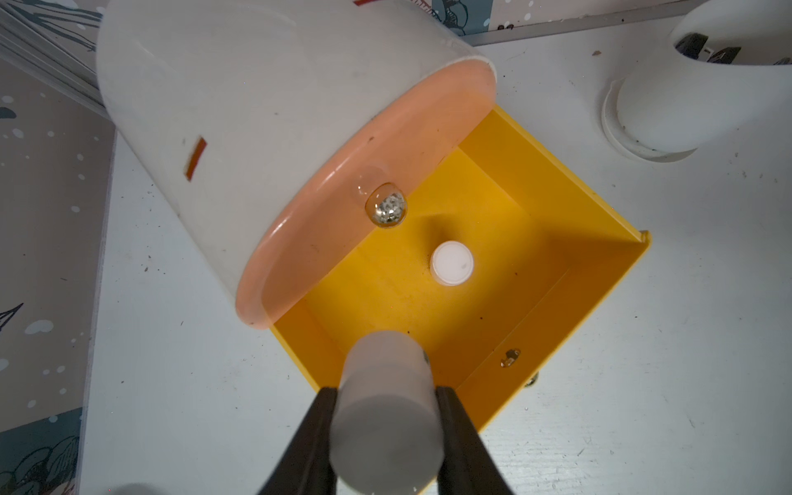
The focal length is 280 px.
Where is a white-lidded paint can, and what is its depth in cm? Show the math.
Pixel: (387, 433)
Edge pixels: (333, 412), (439, 412)
Span in pixels = 439 - 333 = 106 px
Physical span: about 2.8 cm
Distance = focal length * physical span / span in pixels = 280 * 2.8 / 106 = 7.4 cm
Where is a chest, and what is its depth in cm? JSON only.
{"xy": [235, 107], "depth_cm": 12.3}
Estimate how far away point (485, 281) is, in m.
0.250
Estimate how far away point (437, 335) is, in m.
0.246
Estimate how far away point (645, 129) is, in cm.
31.1
